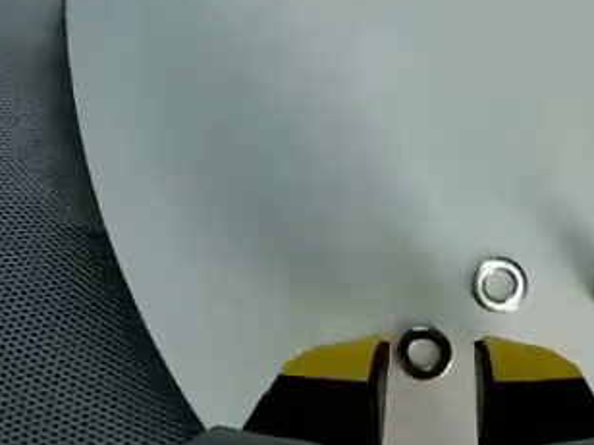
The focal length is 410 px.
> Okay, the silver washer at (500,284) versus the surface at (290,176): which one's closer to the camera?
The silver washer at (500,284)
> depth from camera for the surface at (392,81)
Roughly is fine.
0.15 m
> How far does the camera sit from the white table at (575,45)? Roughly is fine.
0.13 m
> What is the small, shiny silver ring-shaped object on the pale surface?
It looks like a metal washer.
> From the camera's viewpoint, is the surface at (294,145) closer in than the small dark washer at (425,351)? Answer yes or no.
No
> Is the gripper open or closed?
Open, with a gap between the fingers.
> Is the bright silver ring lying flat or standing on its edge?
It is lying flat.
